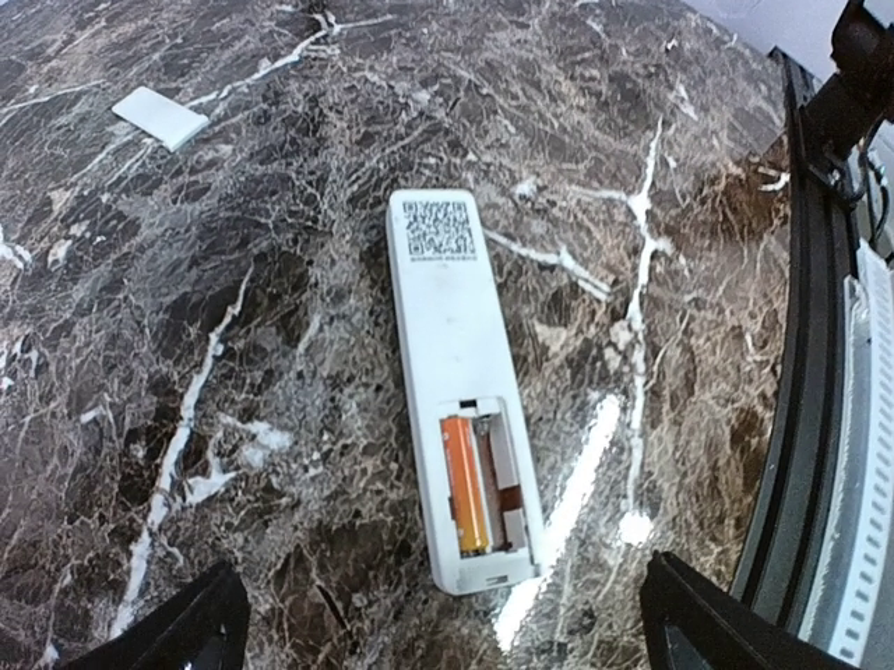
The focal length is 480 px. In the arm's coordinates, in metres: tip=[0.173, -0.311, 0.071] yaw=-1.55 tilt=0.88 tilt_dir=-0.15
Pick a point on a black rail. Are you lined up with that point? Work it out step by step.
Black rail: pixel (812, 418)
Spot straight below the gripper: (409, 576)
Error right in the image ≈ 0.216 m
Error up in the image ≈ 0.054 m
Image right, in the arm's axes = (cos(yaw), sin(yaw)) = (cos(-1.55), sin(-1.55)) = (0.021, -1.000)
Image up, in the arm's axes = (-sin(yaw), cos(yaw)) = (1.000, 0.021)
Move = error right × image right + error up × image up = 0.216 × (0.021, -1.000) + 0.054 × (1.000, 0.021) = (0.059, -0.215) m
Goal = tip + move = (0.173, -0.311) + (0.059, -0.215) = (0.232, -0.526) m
Distance to move = √(0.059² + (-0.215)²) = 0.223 m
Lined up (within 0.02 m)? 0.223 ≥ 0.02, so no
